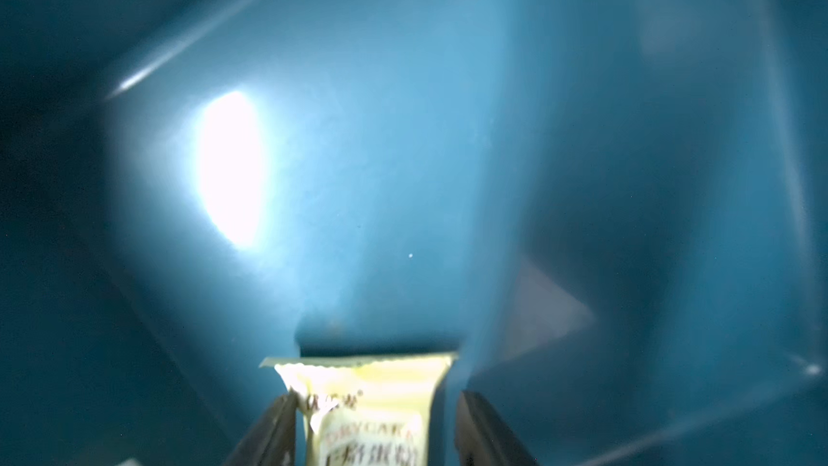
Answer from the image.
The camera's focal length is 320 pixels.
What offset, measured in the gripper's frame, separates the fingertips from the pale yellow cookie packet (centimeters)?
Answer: 0.2 centimetres left, 0.4 centimetres up, 0.3 centimetres forward
